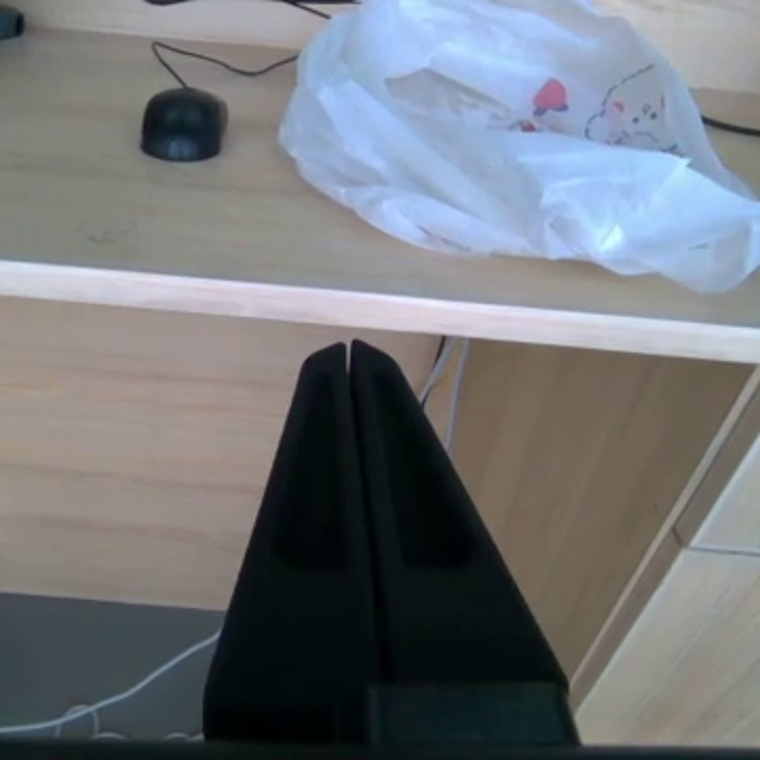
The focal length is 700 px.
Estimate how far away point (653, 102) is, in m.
0.45
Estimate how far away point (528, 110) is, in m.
0.50
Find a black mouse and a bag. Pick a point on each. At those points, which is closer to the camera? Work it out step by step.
Black mouse: at (184, 112), depth ≈ 42.5 cm
Bag: at (476, 155), depth ≈ 30.7 cm
Depths: 30.7 < 42.5
Closer: bag
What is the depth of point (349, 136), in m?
0.37
